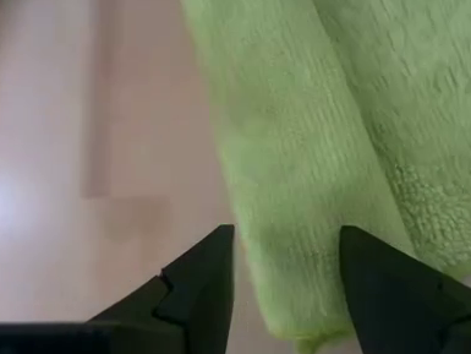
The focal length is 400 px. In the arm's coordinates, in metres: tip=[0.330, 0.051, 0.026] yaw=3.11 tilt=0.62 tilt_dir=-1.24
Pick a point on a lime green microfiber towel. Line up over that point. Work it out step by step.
Lime green microfiber towel: pixel (421, 70)
Going straight down, the gripper lands at: (297, 244)
Offset right in the picture ≈ 0.041 m
Offset up in the picture ≈ 0.052 m
Picture right, in the arm's axes = (cos(yaw), sin(yaw)) = (cos(3.11), sin(3.11)) = (-1.000, 0.032)
Picture up, in the arm's axes = (-sin(yaw), cos(yaw)) = (-0.032, -1.000)
Move = offset right × picture right + offset up × picture up = 0.041 × (-1.000, 0.032) + 0.052 × (-0.032, -1.000) = (-0.043, -0.051) m
Target = tip + move = (0.330, 0.051) + (-0.043, -0.051) = (0.287, 0.000) m
Distance to move = √((-0.043)² + (-0.051)²) = 0.067 m
Already lined up (within 0.02 m)? 0.067 ≥ 0.02, so no
